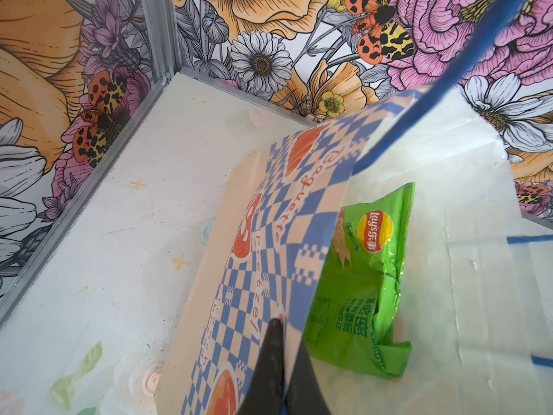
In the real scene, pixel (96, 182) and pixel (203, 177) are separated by 6 inches, point to point.
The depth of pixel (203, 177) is 16 inches.
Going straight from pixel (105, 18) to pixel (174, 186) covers 9 inches.
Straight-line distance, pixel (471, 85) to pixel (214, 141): 19 inches.
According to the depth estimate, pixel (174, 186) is 15 inches from the camera.
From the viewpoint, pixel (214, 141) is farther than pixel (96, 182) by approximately 3 inches.
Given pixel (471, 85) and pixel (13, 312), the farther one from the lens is pixel (471, 85).
